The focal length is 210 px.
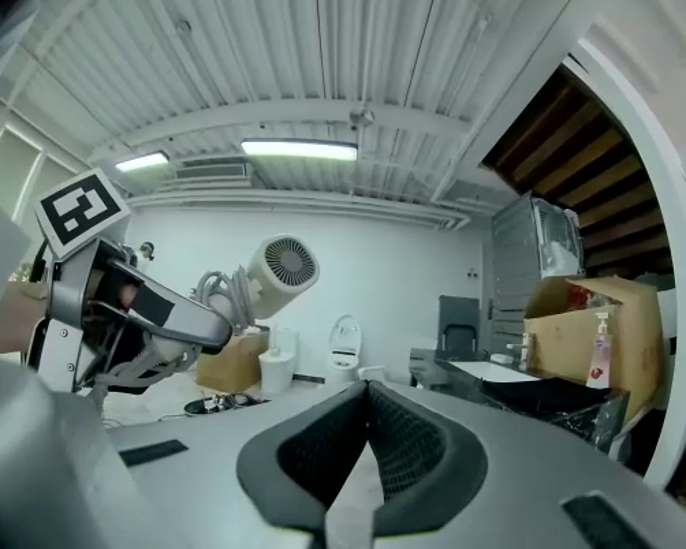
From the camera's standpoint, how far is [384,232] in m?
2.920

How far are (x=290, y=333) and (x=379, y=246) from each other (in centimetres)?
168.1

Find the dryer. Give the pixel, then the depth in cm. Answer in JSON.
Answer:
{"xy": [271, 273], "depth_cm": 19.9}

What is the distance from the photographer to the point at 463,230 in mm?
2899

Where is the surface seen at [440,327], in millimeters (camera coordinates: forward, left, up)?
(2500, -1289, -703)

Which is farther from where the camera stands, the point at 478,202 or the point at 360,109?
the point at 478,202

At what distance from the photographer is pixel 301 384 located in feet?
8.146

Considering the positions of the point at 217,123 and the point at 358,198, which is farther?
the point at 358,198

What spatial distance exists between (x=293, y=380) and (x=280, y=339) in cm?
59.5

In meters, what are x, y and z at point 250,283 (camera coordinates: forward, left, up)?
(0.203, 0.093, -0.008)

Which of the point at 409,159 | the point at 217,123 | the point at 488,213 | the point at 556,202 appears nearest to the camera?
the point at 556,202

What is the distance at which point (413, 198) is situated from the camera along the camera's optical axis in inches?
112.61

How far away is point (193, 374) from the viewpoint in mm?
2151

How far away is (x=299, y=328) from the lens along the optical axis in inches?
106.27

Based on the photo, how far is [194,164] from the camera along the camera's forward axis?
2462mm

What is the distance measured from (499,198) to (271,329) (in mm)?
3518

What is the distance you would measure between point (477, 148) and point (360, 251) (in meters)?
1.893

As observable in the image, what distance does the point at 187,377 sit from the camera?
2.055 meters
